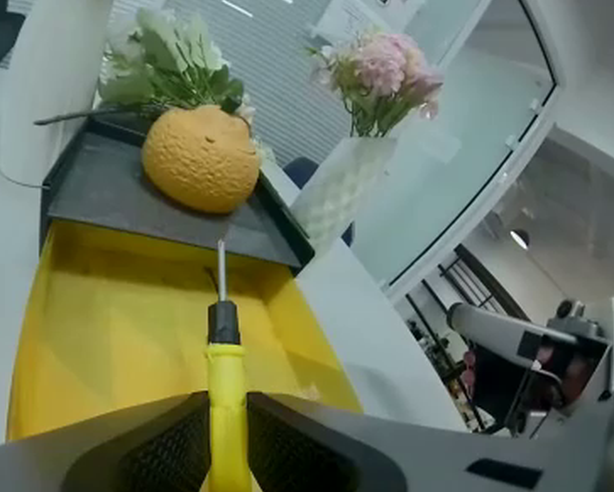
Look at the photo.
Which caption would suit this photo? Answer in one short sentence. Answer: A gripper holds a yellow-handled tool over an open yellow box, with flowers behind it.
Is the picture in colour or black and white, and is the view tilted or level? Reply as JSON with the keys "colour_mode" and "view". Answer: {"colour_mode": "colour", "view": "tilted"}
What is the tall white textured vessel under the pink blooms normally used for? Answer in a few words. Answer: Holding and displaying flowers
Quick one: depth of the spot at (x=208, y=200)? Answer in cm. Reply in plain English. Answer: Around 17.6 centimeters.
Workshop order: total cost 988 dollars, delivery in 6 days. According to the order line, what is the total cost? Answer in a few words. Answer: 988 dollars
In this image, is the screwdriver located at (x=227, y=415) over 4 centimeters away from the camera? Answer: Yep.
